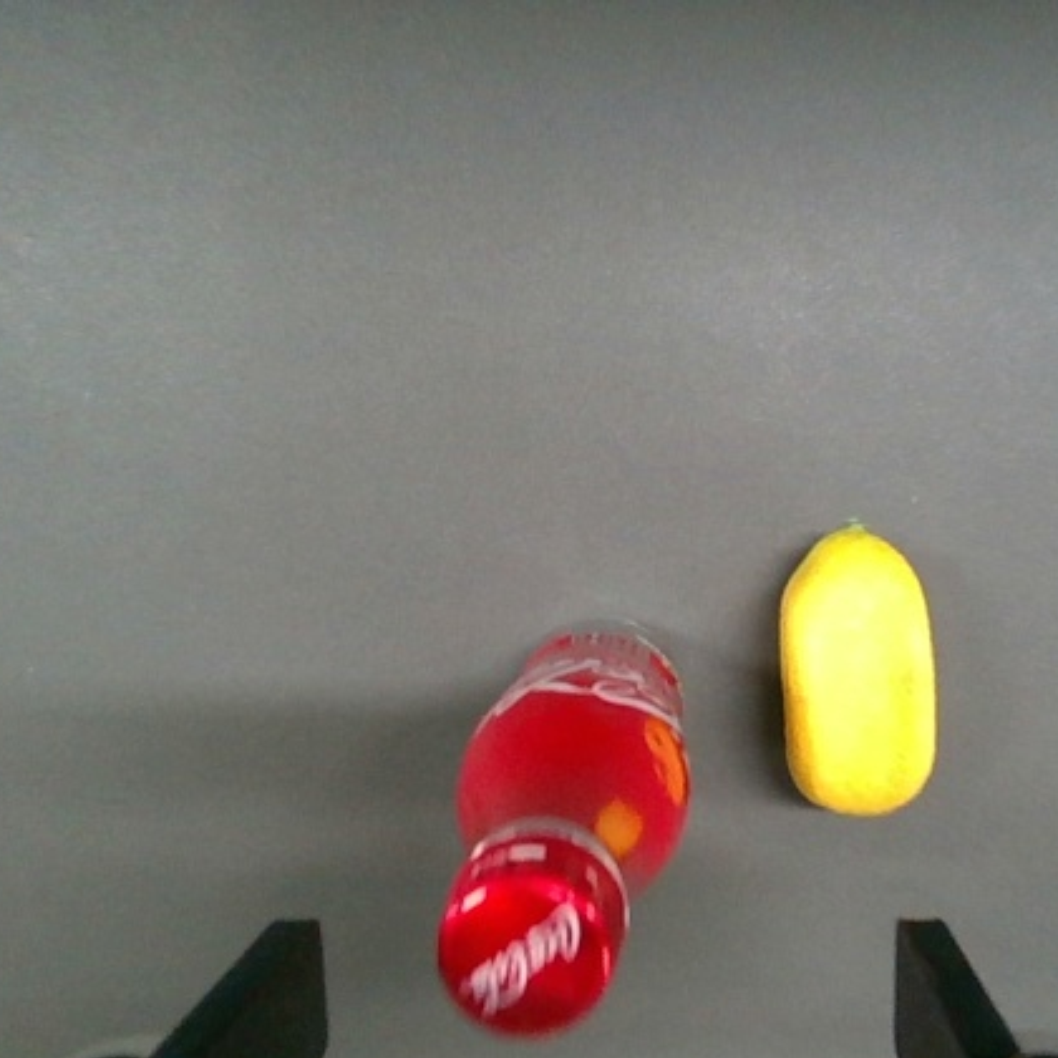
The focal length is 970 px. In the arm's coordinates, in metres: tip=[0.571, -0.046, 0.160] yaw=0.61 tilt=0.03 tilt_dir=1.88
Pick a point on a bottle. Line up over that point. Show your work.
Bottle: at (560, 827)
Where the gripper would land: (598, 938)
Offset right in the image ≈ -0.006 m
Offset up in the image ≈ 0.015 m
Image right, in the arm's axes = (cos(yaw), sin(yaw)) = (cos(0.61), sin(0.61)) = (0.820, 0.573)
Image up, in the arm's axes = (-sin(yaw), cos(yaw)) = (-0.573, 0.820)
Move = offset right · image right + offset up · image up = -0.006 · (0.820, 0.573) + 0.015 · (-0.573, 0.820) = (-0.014, 0.009) m
Target = tip + move = (0.571, -0.046) + (-0.014, 0.009) = (0.557, -0.037) m
Distance to move = √((-0.014)² + 0.009²) = 0.017 m
Lined up to begin with (within 0.02 m)? 0.017 < 0.02, so yes
